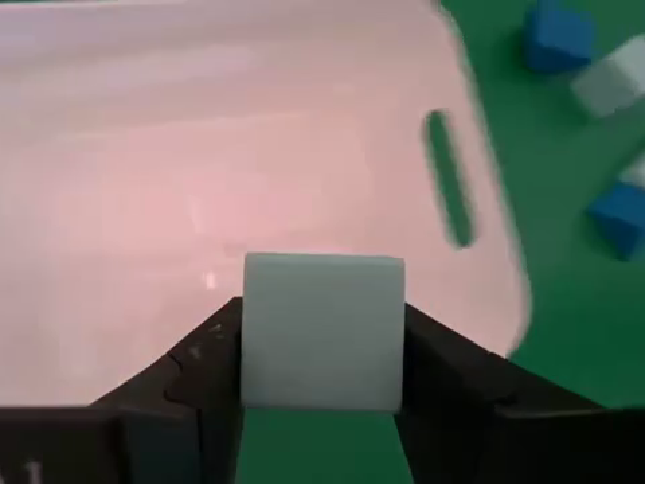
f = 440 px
Prompt: depth check: the pale teal block @ (324,300) vs the white tray @ (136,141), which is farther
1. the pale teal block
2. the white tray
Response: 2

Prompt: the pale teal block @ (324,300) how wide
1. 0.031 m
2. 0.122 m
3. 0.077 m
4. 0.049 m
Response: 1

Prompt: How far does the camera sit from the blue block @ (628,213)?
1. 0.074 m
2. 0.251 m
3. 0.136 m
Response: 2

